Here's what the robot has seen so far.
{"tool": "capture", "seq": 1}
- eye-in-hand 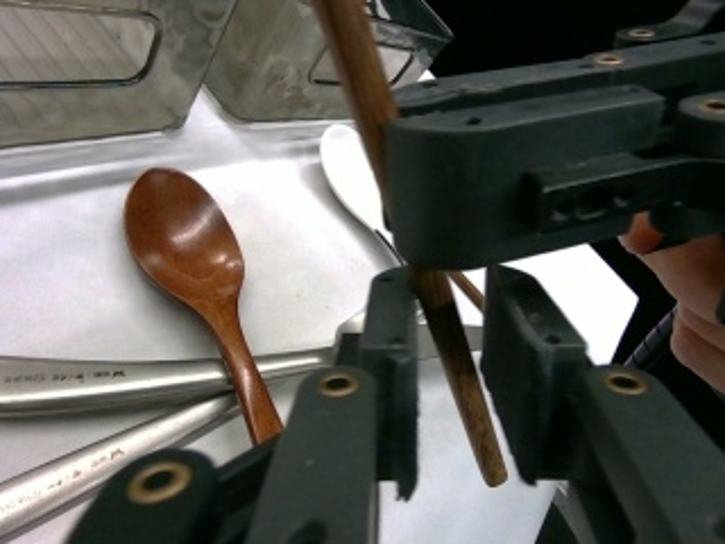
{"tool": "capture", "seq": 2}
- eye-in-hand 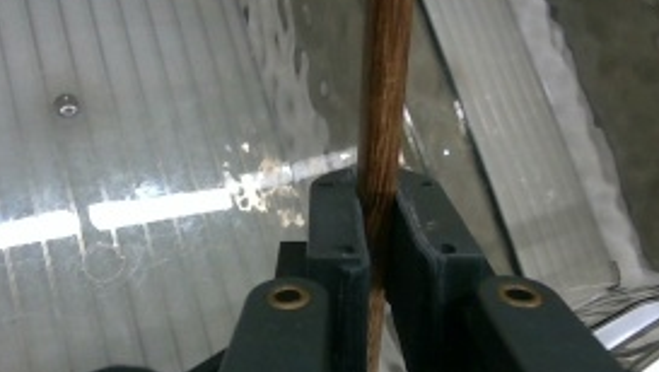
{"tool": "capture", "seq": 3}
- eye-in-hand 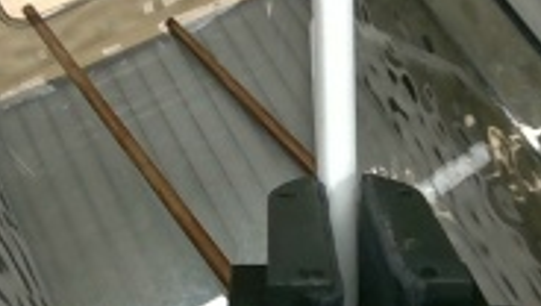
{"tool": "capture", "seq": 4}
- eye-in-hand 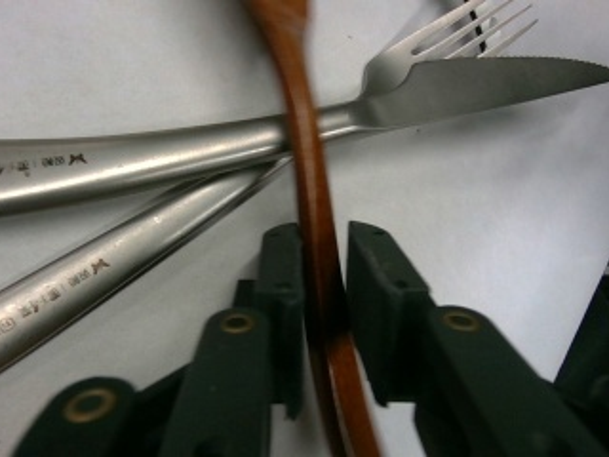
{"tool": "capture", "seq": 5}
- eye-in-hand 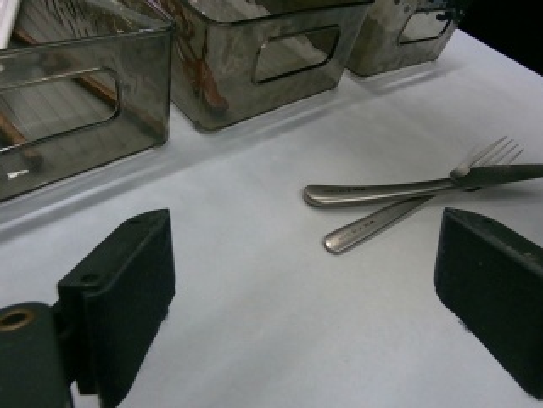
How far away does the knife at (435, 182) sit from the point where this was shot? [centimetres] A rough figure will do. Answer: 25 centimetres.
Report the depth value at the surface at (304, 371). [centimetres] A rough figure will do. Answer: 16 centimetres.
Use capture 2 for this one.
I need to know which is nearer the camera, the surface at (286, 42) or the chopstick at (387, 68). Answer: The chopstick at (387, 68).
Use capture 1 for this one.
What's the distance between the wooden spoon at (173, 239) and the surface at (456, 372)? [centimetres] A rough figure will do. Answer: 13 centimetres.
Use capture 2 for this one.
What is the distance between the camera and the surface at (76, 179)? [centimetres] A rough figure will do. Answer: 17 centimetres.
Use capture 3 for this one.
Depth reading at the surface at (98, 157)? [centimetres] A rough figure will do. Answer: 26 centimetres.
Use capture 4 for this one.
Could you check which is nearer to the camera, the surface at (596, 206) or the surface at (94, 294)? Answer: The surface at (94, 294).
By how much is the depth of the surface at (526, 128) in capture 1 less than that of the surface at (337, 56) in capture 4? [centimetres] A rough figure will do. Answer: 7 centimetres.
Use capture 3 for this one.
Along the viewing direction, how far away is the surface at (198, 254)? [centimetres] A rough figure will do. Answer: 24 centimetres.
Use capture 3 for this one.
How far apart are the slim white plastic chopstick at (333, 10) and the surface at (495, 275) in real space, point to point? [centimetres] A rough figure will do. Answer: 17 centimetres.
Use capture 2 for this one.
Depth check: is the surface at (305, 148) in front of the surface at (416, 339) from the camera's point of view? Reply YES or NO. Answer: NO.
